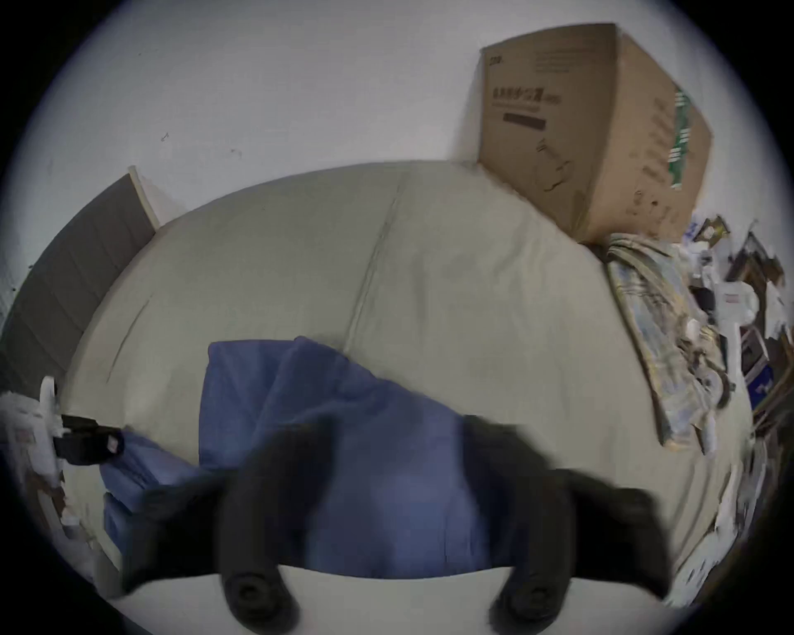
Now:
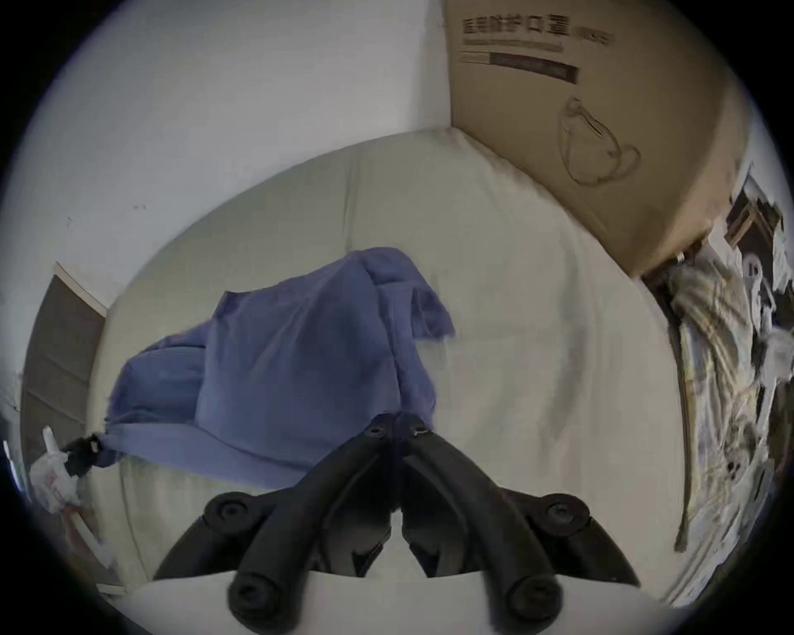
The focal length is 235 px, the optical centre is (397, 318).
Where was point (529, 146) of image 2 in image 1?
[519, 173]
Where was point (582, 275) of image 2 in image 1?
[531, 228]
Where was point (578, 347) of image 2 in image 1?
[520, 247]
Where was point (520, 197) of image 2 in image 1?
[505, 198]
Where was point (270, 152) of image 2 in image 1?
[350, 149]
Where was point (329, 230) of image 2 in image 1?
[389, 192]
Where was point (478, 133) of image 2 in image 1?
[493, 167]
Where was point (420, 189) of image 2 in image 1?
[446, 185]
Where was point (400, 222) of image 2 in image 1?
[431, 195]
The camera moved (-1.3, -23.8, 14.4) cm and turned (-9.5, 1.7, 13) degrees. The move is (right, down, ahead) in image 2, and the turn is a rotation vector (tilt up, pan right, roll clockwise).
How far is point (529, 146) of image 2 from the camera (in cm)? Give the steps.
In image 1: (519, 173)
Lens distortion: too large to triangulate
Depth by eye ≈ 28.9 cm
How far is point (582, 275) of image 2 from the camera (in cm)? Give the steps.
In image 1: (531, 228)
Lens distortion: too large to triangulate
Depth by eye ≈ 20.9 cm
